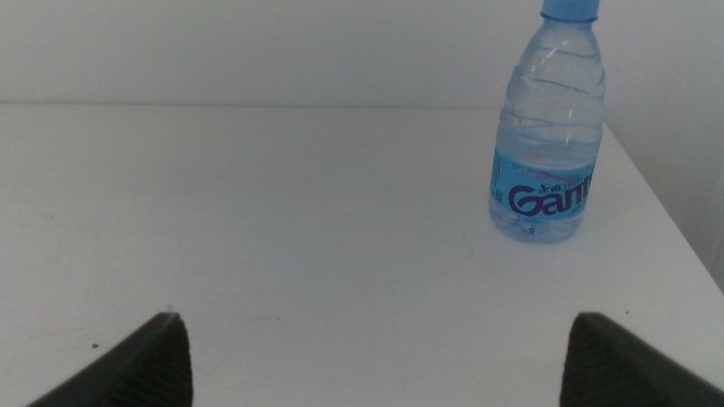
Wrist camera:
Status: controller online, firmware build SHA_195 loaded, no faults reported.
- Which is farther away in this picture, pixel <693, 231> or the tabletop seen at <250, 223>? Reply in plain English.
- Of the two, pixel <693, 231> and the tabletop seen at <250, 223>, the farther is pixel <693, 231>.
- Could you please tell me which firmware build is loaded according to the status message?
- Build SHA_195
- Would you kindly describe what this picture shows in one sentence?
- A clear plastic water bottle with a blue cap and blue label stands on a plain white surface, with two dark gripper fingers visible at the bottom of the view.
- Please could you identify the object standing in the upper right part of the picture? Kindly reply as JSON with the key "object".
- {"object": "plastic water bottle"}
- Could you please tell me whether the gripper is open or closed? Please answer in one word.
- Open
